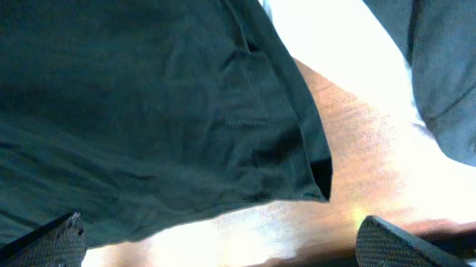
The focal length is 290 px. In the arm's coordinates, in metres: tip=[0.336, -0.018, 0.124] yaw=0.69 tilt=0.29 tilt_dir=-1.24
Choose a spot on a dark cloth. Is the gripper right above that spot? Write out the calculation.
Dark cloth: pixel (127, 110)
Spot straight below the gripper: (242, 49)
Offset right in the picture ≈ -0.094 m
Offset up in the picture ≈ -0.062 m
Picture right, in the arm's axes = (cos(yaw), sin(yaw)) = (cos(0.69), sin(0.69)) = (0.771, 0.637)
Picture up, in the arm's axes = (-sin(yaw), cos(yaw)) = (-0.637, 0.771)
Move = offset right × picture right + offset up × picture up = -0.094 × (0.771, 0.637) + (-0.062) × (-0.637, 0.771) = (-0.033, -0.108) m
Goal = tip + move = (0.336, -0.018) + (-0.033, -0.108) = (0.303, -0.126) m
Distance to move = √((-0.033)² + (-0.108)²) = 0.113 m
Lined up (within 0.02 m)? 0.113 ≥ 0.02, so no
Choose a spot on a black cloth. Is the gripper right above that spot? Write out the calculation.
Black cloth: pixel (437, 3)
Spot straight below the gripper: (242, 49)
Offset right in the picture ≈ 0.101 m
Offset up in the picture ≈ 0.038 m
Picture right, in the arm's axes = (cos(yaw), sin(yaw)) = (cos(0.69), sin(0.69)) = (0.771, 0.637)
Picture up, in the arm's axes = (-sin(yaw), cos(yaw)) = (-0.637, 0.771)
Move = offset right × picture right + offset up × picture up = 0.101 × (0.771, 0.637) + 0.038 × (-0.637, 0.771) = (0.054, 0.094) m
Goal = tip + move = (0.336, -0.018) + (0.054, 0.094) = (0.390, 0.076) m
Distance to move = √(0.054² + 0.094²) = 0.108 m
Lined up (within 0.02 m)? 0.108 ≥ 0.02, so no
